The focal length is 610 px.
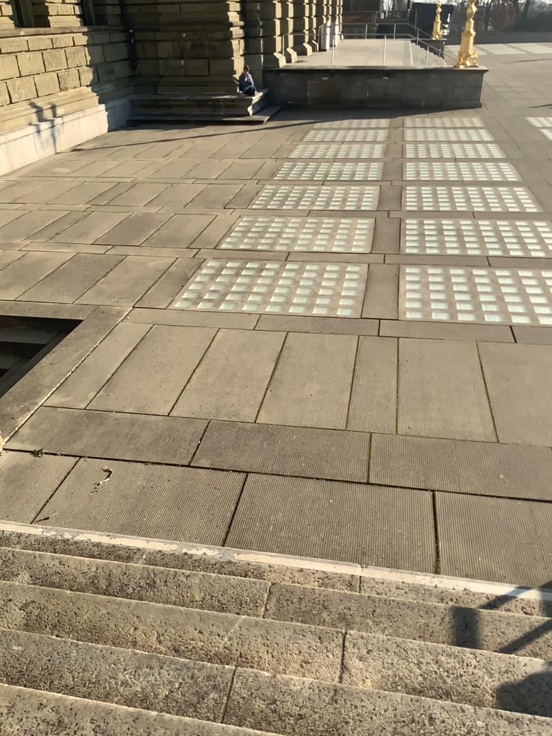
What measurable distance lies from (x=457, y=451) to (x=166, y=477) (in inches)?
84.6

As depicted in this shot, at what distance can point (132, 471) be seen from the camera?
4.39 meters

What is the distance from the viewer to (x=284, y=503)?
406 cm

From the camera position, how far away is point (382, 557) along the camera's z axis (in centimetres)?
361

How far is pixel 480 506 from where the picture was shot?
398 cm

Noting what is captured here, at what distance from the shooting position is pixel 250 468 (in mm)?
4395

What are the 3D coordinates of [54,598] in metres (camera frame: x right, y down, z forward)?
(-1.06, 1.14, 2.92)

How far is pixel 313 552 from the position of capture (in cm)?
367

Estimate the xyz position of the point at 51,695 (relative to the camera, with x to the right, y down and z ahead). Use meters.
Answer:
(-0.81, 1.23, 2.22)

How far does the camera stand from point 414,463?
4430mm

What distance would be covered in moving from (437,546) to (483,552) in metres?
0.27

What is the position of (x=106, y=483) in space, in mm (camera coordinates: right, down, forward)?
(-1182, 863, 4266)

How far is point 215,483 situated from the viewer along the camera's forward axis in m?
4.26

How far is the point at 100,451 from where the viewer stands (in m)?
4.61
